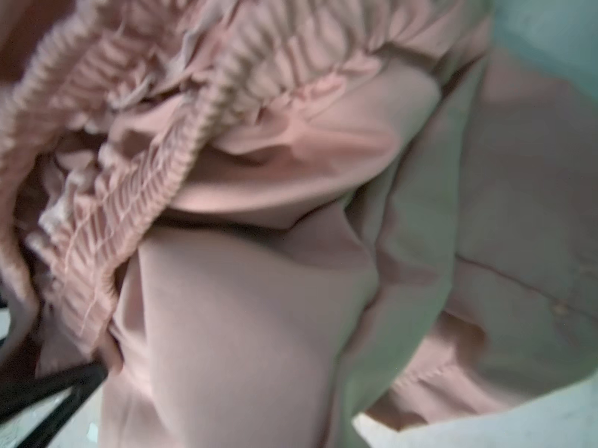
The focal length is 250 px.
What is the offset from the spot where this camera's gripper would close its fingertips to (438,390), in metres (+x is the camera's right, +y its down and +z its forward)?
(0.070, 0.019, 0.024)

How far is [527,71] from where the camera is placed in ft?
0.315

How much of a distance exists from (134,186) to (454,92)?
11.5 cm

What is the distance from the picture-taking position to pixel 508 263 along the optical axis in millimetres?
102

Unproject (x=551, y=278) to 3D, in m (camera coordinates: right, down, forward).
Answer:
(0.096, 0.019, 0.100)

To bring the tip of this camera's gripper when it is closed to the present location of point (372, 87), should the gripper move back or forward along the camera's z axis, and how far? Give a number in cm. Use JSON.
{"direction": "back", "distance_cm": 2.1}

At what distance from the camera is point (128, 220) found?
0.275 ft

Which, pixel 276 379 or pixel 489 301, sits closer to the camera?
pixel 276 379

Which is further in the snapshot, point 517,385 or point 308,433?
point 517,385

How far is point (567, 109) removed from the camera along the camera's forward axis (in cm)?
9.4

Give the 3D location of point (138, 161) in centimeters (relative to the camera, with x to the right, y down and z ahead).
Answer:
(-5.4, -2.0, 8.2)

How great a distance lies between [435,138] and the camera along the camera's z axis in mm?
95

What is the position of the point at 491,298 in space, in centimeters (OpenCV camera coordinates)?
(7.7, 2.8, 10.5)

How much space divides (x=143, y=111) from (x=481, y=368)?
0.158 m

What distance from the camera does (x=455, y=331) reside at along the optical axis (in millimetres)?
111

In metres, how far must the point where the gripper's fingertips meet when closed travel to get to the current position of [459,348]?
0.077

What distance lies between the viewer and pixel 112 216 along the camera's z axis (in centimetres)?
8.7

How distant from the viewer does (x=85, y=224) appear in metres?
0.093

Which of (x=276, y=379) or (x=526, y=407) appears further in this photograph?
(x=526, y=407)

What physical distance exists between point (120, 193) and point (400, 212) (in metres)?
0.100

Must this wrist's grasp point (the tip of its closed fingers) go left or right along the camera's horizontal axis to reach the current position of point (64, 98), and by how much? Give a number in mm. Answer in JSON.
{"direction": "left", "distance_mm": 67}

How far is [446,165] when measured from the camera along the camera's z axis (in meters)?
0.097

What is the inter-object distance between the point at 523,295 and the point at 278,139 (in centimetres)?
11.0
